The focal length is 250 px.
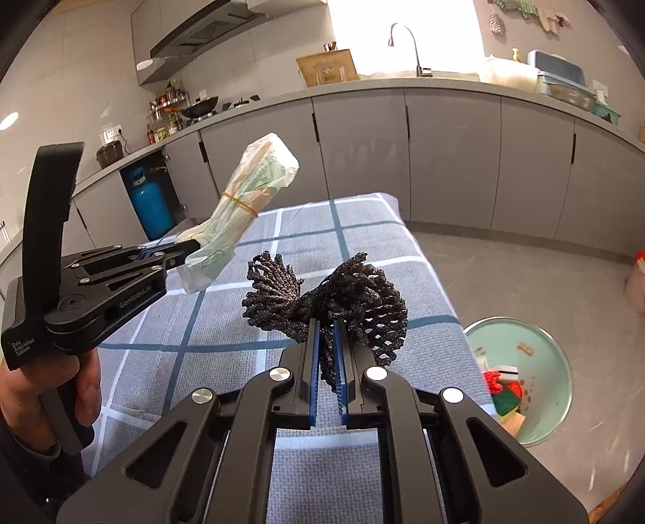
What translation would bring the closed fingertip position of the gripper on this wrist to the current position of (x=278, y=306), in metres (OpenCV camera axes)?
(-0.028, -0.012, 0.017)

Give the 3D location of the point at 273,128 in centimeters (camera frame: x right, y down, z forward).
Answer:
(-26.1, -70.2, 113.2)

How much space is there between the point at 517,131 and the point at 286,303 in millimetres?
1155

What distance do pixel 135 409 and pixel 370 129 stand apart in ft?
3.85

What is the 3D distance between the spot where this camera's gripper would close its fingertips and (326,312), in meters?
0.02

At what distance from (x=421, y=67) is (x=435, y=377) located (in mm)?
1555

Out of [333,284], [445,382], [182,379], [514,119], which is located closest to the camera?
[333,284]

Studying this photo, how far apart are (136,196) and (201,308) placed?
5.881 ft

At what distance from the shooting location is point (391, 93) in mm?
834

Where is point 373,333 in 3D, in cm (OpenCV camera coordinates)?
(2.4, 3.3, 11.6)

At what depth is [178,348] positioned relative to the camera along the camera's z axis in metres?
0.25

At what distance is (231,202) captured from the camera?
180mm

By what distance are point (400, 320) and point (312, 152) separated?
3.900ft

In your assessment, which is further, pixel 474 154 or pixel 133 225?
pixel 133 225

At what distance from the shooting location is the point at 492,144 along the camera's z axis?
0.79 metres

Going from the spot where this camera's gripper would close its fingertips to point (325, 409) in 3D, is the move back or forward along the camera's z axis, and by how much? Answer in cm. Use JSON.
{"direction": "forward", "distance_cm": 4.7}

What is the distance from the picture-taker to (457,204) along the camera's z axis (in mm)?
1033

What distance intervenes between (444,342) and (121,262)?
0.955ft

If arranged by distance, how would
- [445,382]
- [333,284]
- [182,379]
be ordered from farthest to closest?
1. [182,379]
2. [445,382]
3. [333,284]

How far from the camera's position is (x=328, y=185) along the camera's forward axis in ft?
4.05

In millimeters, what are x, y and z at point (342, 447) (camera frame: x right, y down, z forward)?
(13, 135, 147)

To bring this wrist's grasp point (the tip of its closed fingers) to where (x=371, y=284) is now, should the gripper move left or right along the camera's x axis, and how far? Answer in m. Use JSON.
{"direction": "right", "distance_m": 0.020}

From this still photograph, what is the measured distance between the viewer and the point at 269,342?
0.24 m

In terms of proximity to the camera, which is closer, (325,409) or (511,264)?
(325,409)

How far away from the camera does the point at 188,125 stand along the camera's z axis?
151.0 cm

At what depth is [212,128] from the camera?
1.25 meters

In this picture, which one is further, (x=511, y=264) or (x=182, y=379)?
(x=511, y=264)
